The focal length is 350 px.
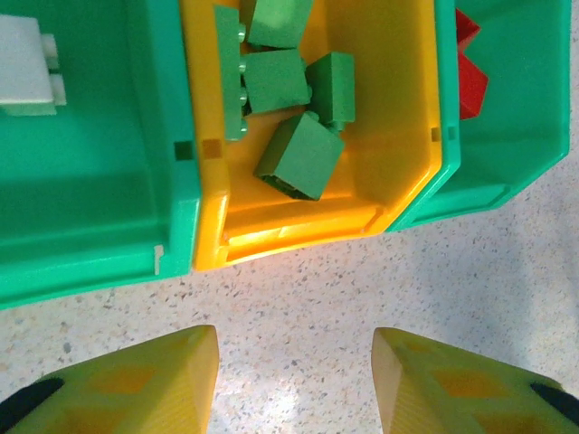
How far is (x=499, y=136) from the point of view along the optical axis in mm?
260

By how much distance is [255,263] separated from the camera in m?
0.222

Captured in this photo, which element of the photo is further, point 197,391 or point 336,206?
point 336,206

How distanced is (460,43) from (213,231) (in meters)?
0.190

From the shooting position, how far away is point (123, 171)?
7.11 inches

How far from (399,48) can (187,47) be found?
0.113 meters

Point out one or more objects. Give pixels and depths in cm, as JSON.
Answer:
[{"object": "yellow bin", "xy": [398, 136], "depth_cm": 18.9}]

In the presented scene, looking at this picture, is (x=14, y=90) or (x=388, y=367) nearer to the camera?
(x=388, y=367)

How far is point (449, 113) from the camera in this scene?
17.5 centimetres

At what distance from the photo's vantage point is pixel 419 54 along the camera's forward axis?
0.557ft

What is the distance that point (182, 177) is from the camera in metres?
0.121

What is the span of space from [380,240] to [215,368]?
197 millimetres

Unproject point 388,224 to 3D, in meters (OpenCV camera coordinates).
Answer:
(0.060, 0.005, 0.215)

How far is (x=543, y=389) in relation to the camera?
2.37 inches

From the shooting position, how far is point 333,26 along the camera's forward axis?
222 millimetres

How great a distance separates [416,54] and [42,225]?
7.85 inches

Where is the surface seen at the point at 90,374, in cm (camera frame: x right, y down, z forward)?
(-3.7, 2.9, 6.5)

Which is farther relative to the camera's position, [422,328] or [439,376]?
[422,328]
